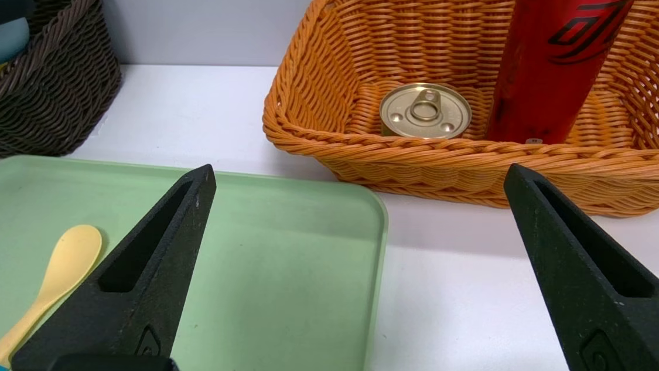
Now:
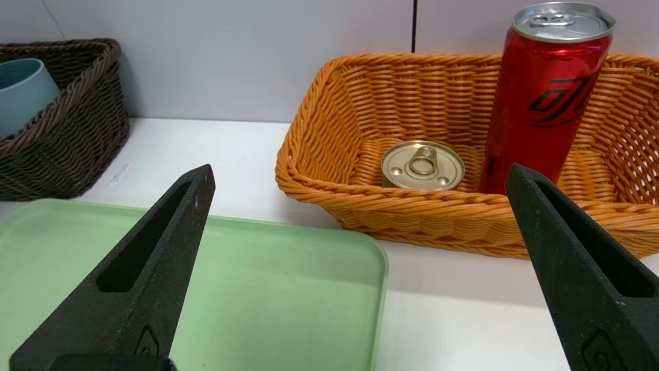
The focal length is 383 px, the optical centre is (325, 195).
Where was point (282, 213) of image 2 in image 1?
[273, 165]
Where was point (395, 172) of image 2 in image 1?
[395, 118]
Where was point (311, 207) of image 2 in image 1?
[303, 159]
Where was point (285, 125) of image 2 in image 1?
[275, 68]
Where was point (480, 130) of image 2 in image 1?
[489, 70]
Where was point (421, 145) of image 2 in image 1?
[423, 87]
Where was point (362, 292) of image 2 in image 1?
[360, 248]
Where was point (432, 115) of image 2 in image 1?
[436, 54]
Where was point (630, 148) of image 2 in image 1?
[653, 87]
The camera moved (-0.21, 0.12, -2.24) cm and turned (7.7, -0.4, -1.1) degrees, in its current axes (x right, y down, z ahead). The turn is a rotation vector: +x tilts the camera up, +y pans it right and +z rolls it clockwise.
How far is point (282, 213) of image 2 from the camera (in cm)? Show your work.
Same point in image 1: (273, 165)
Lens distortion: small
With the camera's turn undone = (273, 165) rotated by (-7.7, 0.4, 1.1) degrees = (276, 216)
Disparity in x = 276 - 282 = -6 px, too small to triangulate
Depth: about 35.2 cm
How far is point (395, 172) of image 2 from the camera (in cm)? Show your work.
Same point in image 1: (395, 118)
Lens distortion: small
With the camera's turn undone = (395, 118) rotated by (-7.7, 0.4, 1.1) degrees = (397, 172)
Disparity in x = 397 - 395 = 2 px, too small to triangulate
Depth: about 30.5 cm
